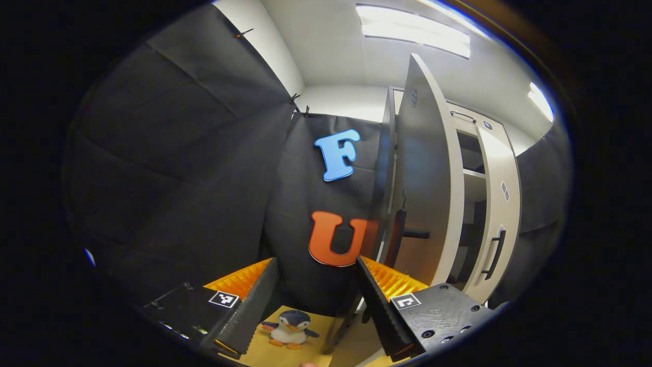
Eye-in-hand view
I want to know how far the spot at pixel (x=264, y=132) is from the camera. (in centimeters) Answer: The camera is 73.6 cm from the spot at pixel (x=264, y=132).
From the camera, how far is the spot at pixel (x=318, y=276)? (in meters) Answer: About 0.702 m.
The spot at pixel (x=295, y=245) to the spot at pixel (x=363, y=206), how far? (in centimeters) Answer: It comes to 40.8 cm.
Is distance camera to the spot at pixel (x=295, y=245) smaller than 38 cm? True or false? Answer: false
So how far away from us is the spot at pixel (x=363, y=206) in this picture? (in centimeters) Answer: I'd say 82.6 cm.
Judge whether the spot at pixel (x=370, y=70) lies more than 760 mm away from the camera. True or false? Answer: true
